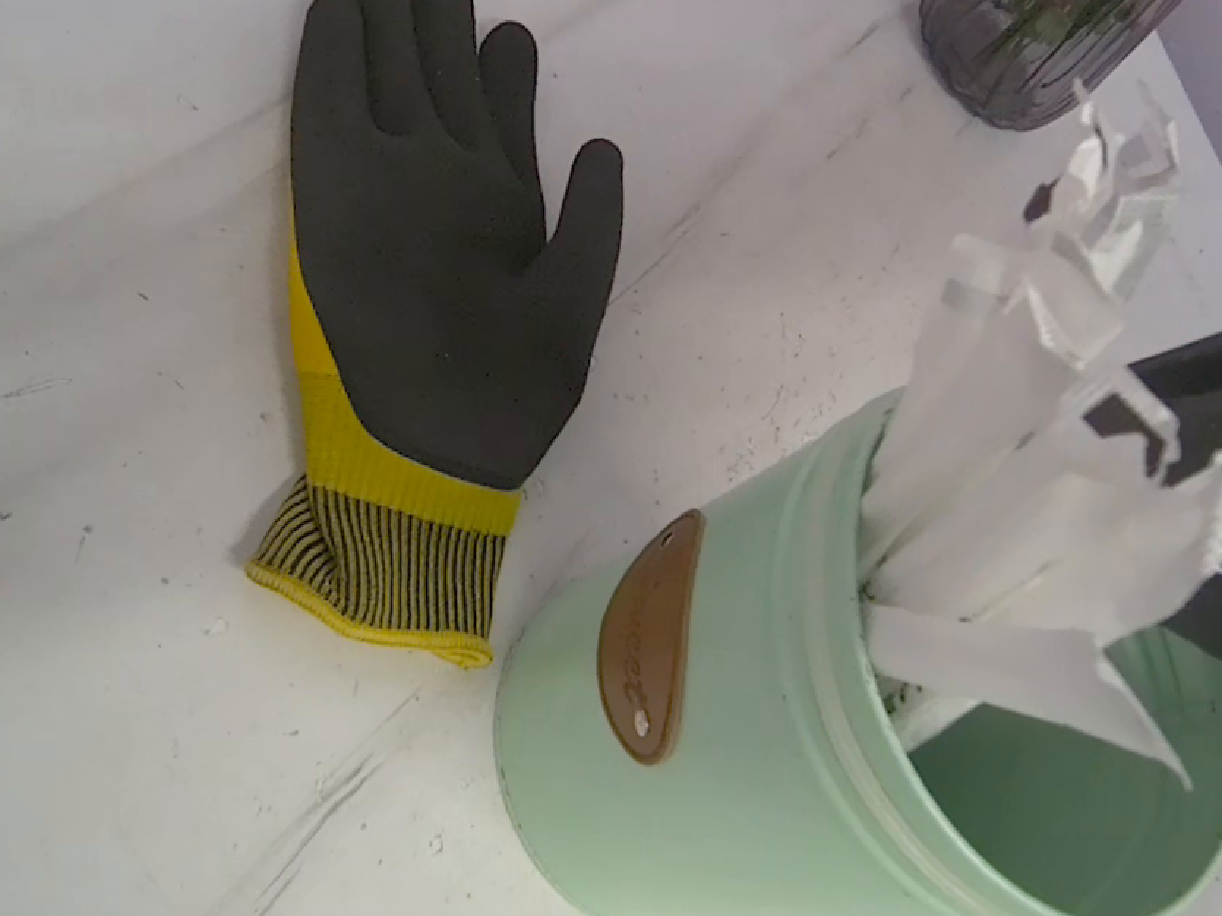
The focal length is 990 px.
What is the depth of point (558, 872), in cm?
28.0
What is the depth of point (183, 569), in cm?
27.5
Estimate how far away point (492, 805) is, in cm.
29.0
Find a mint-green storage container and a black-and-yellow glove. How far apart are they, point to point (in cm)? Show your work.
Mint-green storage container: at (771, 786), depth ≈ 18.8 cm
Black-and-yellow glove: at (441, 310), depth ≈ 32.1 cm
Gap in the image plane ≈ 12.7 cm
Depth gap = 32.1 − 18.8 = 13.3 cm
Distance = √(gap in the image plane² + depth gap²) = √(12.7² + 13.3²) = 18.4 cm
